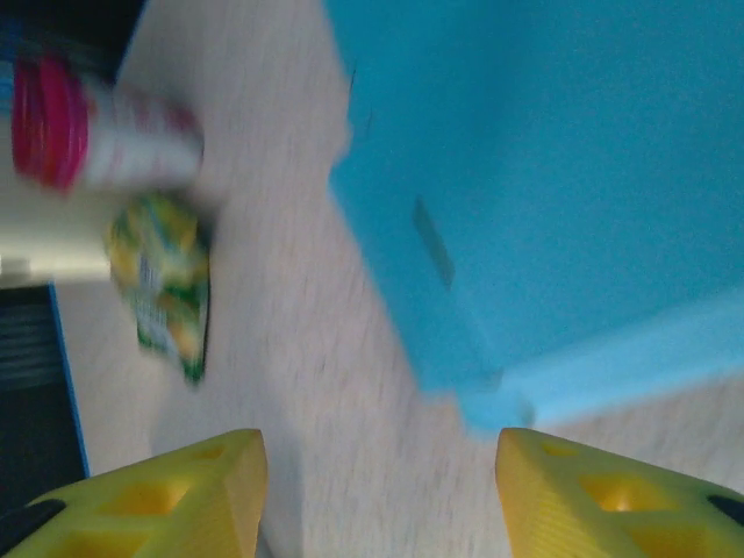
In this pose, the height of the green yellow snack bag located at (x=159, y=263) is 0.056 m.
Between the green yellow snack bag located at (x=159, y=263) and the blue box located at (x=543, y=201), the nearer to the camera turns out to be the blue box.
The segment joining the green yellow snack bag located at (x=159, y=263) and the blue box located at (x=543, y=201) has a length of 0.272 m.
